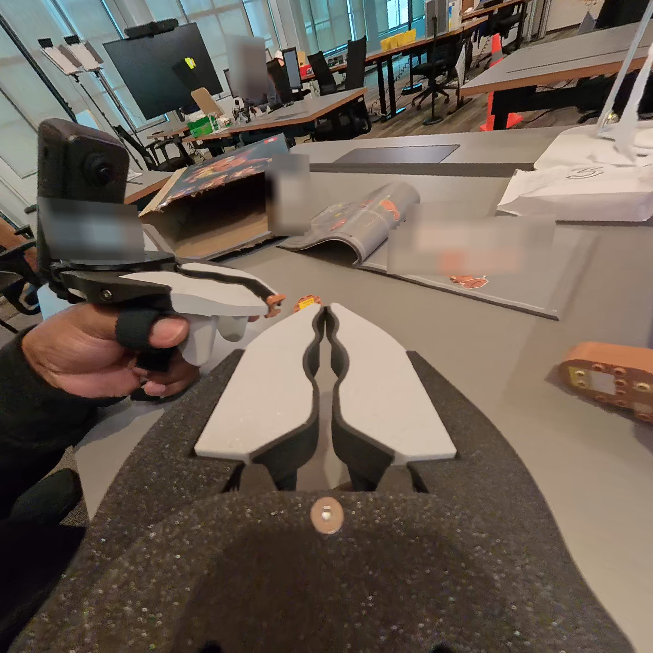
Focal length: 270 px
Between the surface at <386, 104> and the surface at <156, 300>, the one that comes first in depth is the surface at <156, 300>.
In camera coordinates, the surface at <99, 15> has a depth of 174 inches.
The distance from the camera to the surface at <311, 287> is 12 inches.
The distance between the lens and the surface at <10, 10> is 150 inches.
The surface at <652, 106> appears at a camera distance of 46 inches.
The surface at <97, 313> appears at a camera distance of 7 inches.
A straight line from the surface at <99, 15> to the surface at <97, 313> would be 294 inches long.
